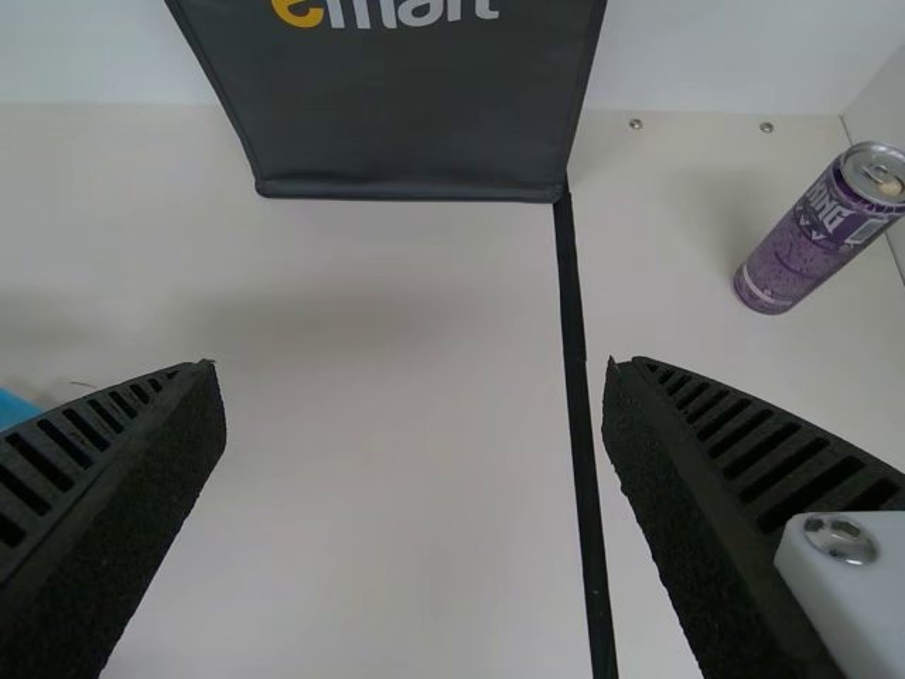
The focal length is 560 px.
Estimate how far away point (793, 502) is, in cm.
7.2
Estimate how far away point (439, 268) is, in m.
0.508
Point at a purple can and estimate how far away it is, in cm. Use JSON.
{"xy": [856, 198], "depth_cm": 36.3}
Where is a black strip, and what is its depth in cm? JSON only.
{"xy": [604, 654], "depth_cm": 37.8}
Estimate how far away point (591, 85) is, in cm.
57.2
